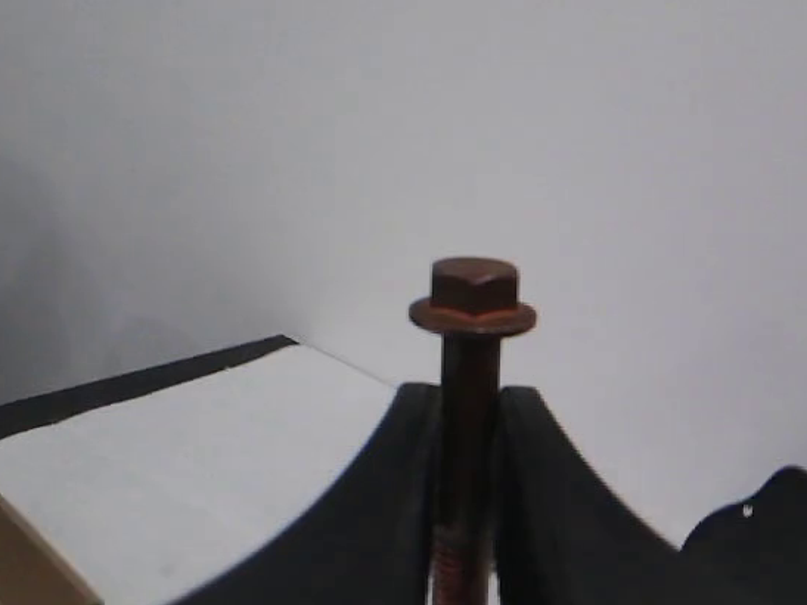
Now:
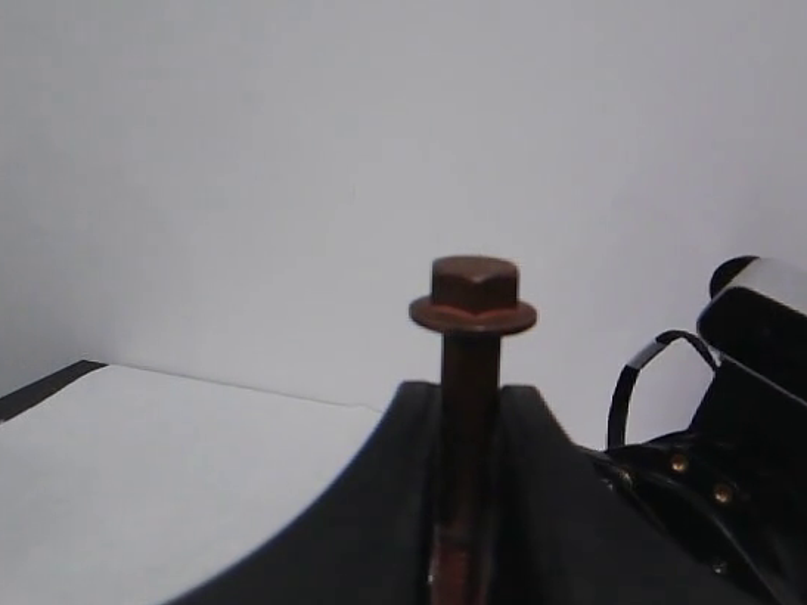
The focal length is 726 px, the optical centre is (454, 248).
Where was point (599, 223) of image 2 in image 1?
[757, 333]
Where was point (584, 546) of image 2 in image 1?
on the gripper
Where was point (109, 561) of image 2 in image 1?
[304, 501]
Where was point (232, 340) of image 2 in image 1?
[403, 349]
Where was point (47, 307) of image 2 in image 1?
[265, 284]
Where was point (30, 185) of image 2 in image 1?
[281, 184]
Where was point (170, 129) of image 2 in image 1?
[403, 166]
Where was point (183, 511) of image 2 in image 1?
hidden
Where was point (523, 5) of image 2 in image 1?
[732, 130]
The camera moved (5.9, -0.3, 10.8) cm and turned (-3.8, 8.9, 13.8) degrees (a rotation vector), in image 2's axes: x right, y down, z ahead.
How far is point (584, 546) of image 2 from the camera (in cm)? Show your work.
Same point in image 1: it moves with the camera, so can't triangulate
Estimated depth ≈ 7.3 cm
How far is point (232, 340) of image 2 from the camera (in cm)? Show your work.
Same point in image 1: (403, 349)
Lens distortion: small
Without the rotation = (403, 349) rotated by (3.8, -8.9, -13.8) degrees = (310, 325)
Disparity in x = 310 - 232 = 78 px
Pixels from centre = 310 - 454 = -144 px
Depth = (focal length × move right - pixels from centre × move ahead) / disparity = (726 × 5.9 - (-144) × 10.8) / 78 = (4283.4 - (-1555.2)) / 78 = 5838.6 / 78 = 74.9 cm
